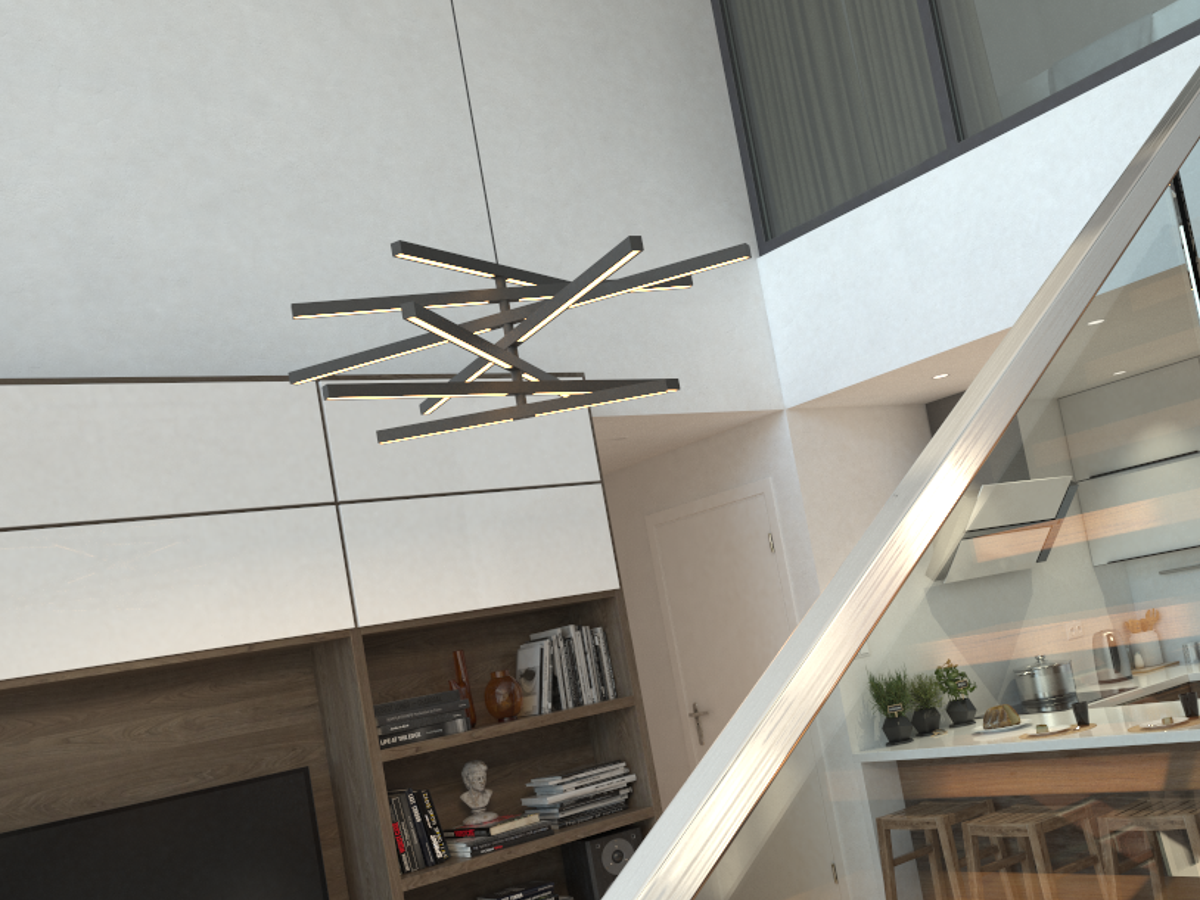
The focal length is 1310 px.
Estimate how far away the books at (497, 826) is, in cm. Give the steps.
Endpoints: (445, 831), (539, 821)
Actual size ≈ 31.5 cm
Apparent size = √((539 − 445)² + (831 − 821)²) = 95 px
Distance from the camera = focal length × actual size ÷ apparent size = 1310 × 31.5 ÷ 95 = 434.4 cm
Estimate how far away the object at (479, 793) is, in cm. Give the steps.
Endpoints: (473, 760), (482, 824)
Actual size ≈ 22.0 cm
Apparent size = √((482 − 473)² + (824 − 760)²) = 65 px
Distance from the camera = focal length × actual size ÷ apparent size = 1310 × 22.0 ÷ 65 = 443.4 cm
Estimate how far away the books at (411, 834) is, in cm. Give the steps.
Endpoints: (402, 789), (423, 868)
Actual size ≈ 26.2 cm
Apparent size = √((423 − 402)² + (868 − 789)²) = 82 px
Distance from the camera = focal length × actual size ÷ apparent size = 1310 × 26.2 ÷ 82 = 418.6 cm
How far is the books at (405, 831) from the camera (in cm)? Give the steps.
Endpoints: (393, 792), (417, 869)
Actual size ≈ 25.9 cm
Apparent size = √((417 − 393)² + (869 − 792)²) = 81 px
Distance from the camera = focal length × actual size ÷ apparent size = 1310 × 25.9 ÷ 81 = 418.9 cm
